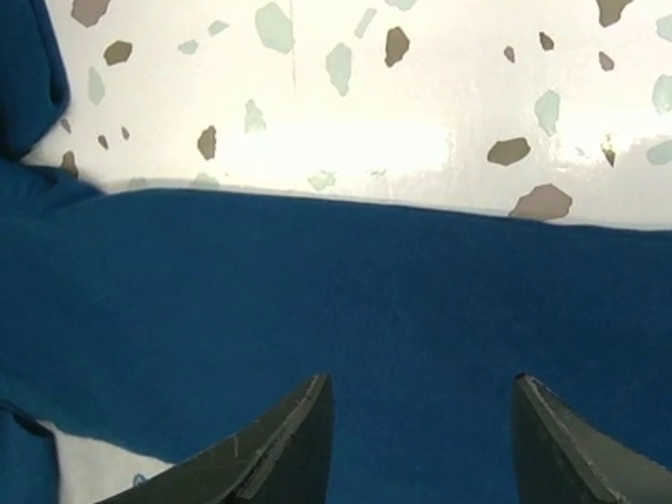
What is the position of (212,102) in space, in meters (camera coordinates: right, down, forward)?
(-0.045, -0.055, 0.259)

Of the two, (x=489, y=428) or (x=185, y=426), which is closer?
(x=489, y=428)

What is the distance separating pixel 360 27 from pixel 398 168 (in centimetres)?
4.9

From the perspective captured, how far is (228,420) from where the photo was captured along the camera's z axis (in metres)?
0.272

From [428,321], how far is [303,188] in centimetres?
6.7

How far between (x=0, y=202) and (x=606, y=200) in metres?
0.247

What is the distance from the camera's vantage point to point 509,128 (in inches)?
8.33

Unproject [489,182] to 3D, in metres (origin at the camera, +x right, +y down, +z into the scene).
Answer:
(0.051, -0.023, 0.216)

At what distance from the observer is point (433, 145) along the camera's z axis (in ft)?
0.733

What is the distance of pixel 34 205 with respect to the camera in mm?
291

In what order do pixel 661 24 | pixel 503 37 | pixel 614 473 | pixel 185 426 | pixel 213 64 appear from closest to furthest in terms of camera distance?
1. pixel 614 473
2. pixel 661 24
3. pixel 503 37
4. pixel 213 64
5. pixel 185 426

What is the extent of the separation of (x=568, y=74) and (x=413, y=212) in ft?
0.220

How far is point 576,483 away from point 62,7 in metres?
0.276

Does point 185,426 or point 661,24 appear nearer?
point 661,24

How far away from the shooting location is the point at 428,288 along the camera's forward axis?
22.8 cm

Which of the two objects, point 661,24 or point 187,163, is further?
point 187,163

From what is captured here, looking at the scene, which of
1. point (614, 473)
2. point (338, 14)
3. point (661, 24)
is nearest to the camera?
point (614, 473)

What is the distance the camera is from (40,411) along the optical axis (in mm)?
317

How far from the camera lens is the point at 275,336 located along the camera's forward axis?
0.841ft

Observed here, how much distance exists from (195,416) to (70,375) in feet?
0.218

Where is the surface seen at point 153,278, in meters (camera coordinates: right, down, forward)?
(-0.073, 0.011, 0.277)

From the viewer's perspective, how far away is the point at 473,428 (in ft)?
0.739

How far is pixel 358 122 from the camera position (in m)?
0.234
